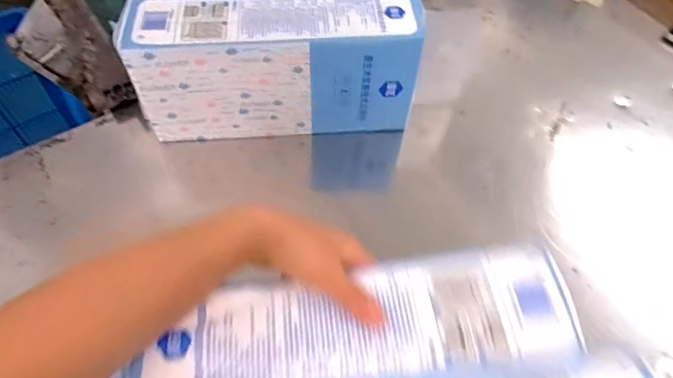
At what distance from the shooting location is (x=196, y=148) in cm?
65.7

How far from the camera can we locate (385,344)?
35.3cm

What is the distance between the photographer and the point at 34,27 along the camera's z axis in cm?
89.6

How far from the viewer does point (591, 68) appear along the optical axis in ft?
2.375

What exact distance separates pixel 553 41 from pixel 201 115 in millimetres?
552

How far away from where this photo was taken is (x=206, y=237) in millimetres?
340

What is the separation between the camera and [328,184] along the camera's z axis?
0.744m

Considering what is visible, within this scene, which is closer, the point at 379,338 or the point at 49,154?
the point at 379,338

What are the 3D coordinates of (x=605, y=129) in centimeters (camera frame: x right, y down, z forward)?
(37.5, -8.3, 67.7)

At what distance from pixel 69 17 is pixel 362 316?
0.698m

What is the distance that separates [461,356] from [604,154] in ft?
1.511

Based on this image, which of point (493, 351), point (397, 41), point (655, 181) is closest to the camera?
point (493, 351)

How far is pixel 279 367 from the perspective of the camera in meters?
0.342

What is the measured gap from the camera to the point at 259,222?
359 mm

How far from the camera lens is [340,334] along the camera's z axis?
1.169 feet

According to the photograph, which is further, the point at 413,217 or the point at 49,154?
the point at 413,217

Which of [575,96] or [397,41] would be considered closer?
[397,41]

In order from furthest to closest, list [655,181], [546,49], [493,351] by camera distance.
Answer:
[546,49]
[655,181]
[493,351]

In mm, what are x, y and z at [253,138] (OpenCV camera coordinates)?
(-110, -67, 645)

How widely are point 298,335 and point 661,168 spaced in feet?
1.899

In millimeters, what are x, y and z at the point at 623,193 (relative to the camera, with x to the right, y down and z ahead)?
(390, 6, 663)

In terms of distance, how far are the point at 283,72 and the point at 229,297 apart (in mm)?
277

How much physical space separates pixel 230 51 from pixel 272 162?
0.672ft
